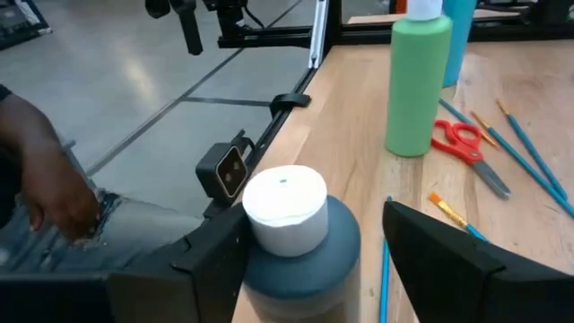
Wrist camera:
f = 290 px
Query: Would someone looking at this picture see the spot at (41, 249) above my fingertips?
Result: No.
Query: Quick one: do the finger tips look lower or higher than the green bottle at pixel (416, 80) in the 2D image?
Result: Lower.
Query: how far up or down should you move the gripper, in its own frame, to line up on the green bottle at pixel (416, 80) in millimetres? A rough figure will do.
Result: Up by 34 mm.
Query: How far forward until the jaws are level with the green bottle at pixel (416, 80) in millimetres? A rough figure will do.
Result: Approximately 178 mm.
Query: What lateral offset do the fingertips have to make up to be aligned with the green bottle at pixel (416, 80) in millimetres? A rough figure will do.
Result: Right by 107 mm.
